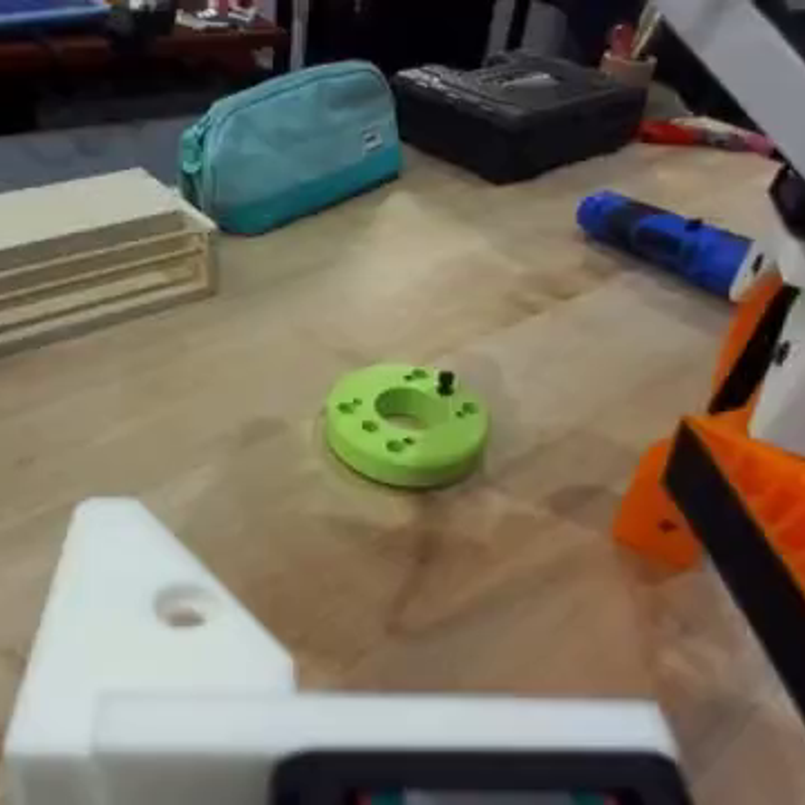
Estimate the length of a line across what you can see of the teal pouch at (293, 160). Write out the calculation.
Physical size ≈ 10.6 cm
Edges: (262, 82), (314, 211)
Apparent size = sqrt((314 - 262)^2 + (211 - 82)^2) = 139 px
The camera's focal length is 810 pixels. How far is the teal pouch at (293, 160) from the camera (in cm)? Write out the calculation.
Depth = focal length * physical size / apparent size = 810 * 10.6 / 139 = 61.8 cm
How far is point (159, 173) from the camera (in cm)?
140.1
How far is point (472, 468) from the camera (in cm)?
43.0
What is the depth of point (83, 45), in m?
1.378
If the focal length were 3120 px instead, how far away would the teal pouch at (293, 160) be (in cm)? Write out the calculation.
Depth = focal length * physical size / apparent size = 3120 * 10.6 / 139 = 237.9 cm
